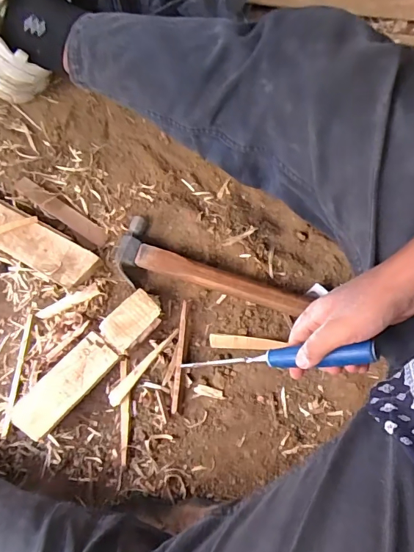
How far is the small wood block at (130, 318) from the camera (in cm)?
53.3
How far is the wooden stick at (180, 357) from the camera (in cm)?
52.3
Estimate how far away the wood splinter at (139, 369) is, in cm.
52.2
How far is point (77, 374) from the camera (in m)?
0.505
